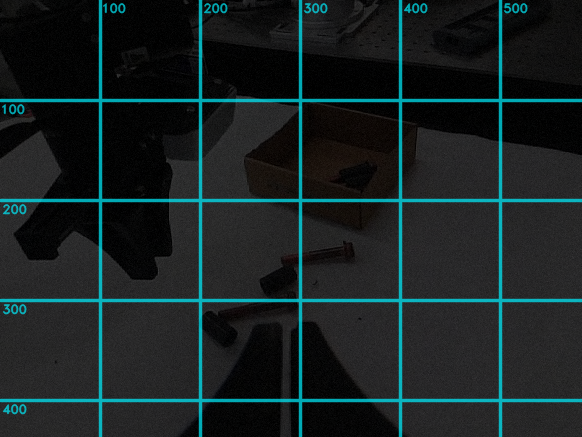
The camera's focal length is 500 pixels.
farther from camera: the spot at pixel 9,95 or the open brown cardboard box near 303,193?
the spot at pixel 9,95
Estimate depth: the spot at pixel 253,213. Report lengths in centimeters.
around 57.4 cm
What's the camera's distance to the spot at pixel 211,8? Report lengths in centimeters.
around 94.7 cm
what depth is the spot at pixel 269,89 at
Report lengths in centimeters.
around 84.1 cm
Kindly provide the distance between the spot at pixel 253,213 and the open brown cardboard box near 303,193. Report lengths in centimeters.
around 6.6 cm
